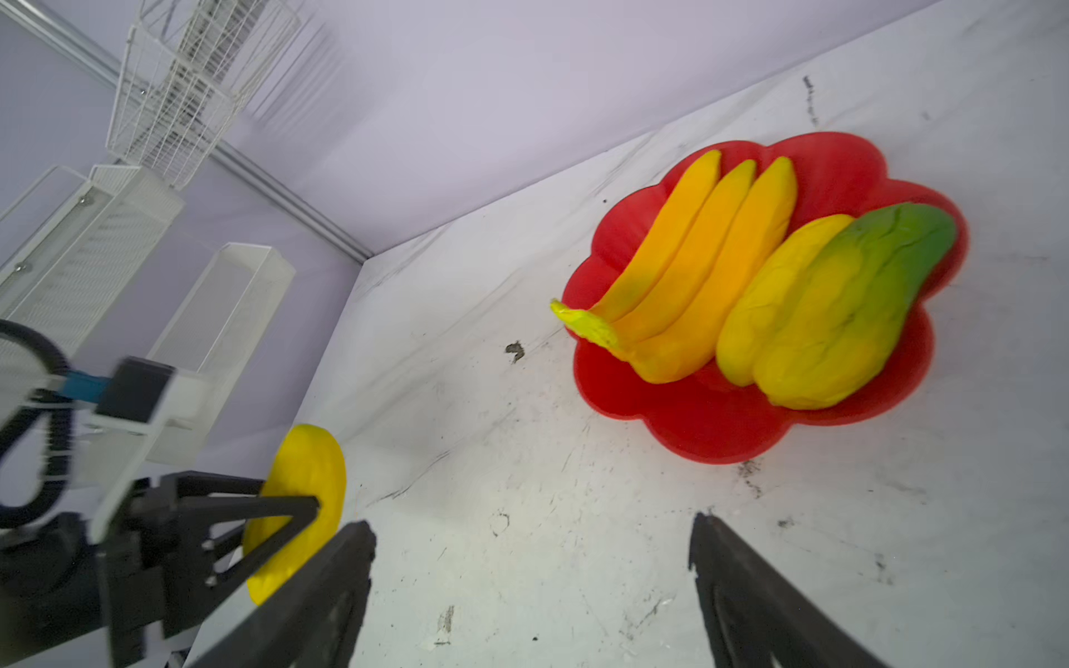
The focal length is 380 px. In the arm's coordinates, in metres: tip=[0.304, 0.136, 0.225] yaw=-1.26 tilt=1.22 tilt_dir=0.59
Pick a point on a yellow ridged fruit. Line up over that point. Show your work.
Yellow ridged fruit: at (751, 318)
Going straight down, the gripper lands at: (730, 591)
Error right in the picture ≈ 0.067 m
Error up in the picture ≈ 0.135 m
Picture right, in the arm's axes = (cos(yaw), sin(yaw)) = (cos(-1.26), sin(-1.26)) = (0.306, -0.952)
Picture up, in the arm's axes = (-sin(yaw), cos(yaw)) = (0.952, 0.306)
Move = error right × picture right + error up × picture up = 0.067 × (0.306, -0.952) + 0.135 × (0.952, 0.306) = (0.149, -0.022) m
Target = tip + move = (0.304, 0.136) + (0.149, -0.022) = (0.453, 0.114) m
Length of the move = √(0.149² + (-0.022)²) = 0.151 m
Already lined up (within 0.02 m)? 0.151 ≥ 0.02, so no
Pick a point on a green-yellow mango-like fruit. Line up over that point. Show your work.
Green-yellow mango-like fruit: at (844, 312)
Going straight down, the gripper lands at: (730, 591)
Error right in the picture ≈ 0.106 m
Error up in the picture ≈ 0.102 m
Picture right, in the arm's axes = (cos(yaw), sin(yaw)) = (cos(-1.26), sin(-1.26)) = (0.306, -0.952)
Picture up, in the arm's axes = (-sin(yaw), cos(yaw)) = (0.952, 0.306)
Move = error right × picture right + error up × picture up = 0.106 × (0.306, -0.952) + 0.102 × (0.952, 0.306) = (0.130, -0.070) m
Target = tip + move = (0.304, 0.136) + (0.130, -0.070) = (0.434, 0.066) m
Length of the move = √(0.130² + (-0.070)²) = 0.148 m
Already lined up (within 0.02 m)? 0.148 ≥ 0.02, so no
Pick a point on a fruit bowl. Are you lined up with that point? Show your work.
Fruit bowl: at (718, 423)
Going straight down, the gripper lands at: (730, 591)
Error right in the picture ≈ 0.026 m (as if seen from straight overhead; perspective puts the point's pixel left of the landing spot)
Error up in the picture ≈ 0.084 m
Picture right, in the arm's axes = (cos(yaw), sin(yaw)) = (cos(-1.26), sin(-1.26)) = (0.306, -0.952)
Picture up, in the arm's axes = (-sin(yaw), cos(yaw)) = (0.952, 0.306)
Move = error right × picture right + error up × picture up = 0.026 × (0.306, -0.952) + 0.084 × (0.952, 0.306) = (0.088, 0.001) m
Target = tip + move = (0.304, 0.136) + (0.088, 0.001) = (0.392, 0.137) m
Length of the move = √(0.088² + 0.001²) = 0.088 m
Lined up (within 0.02 m)? 0.088 ≥ 0.02, so no
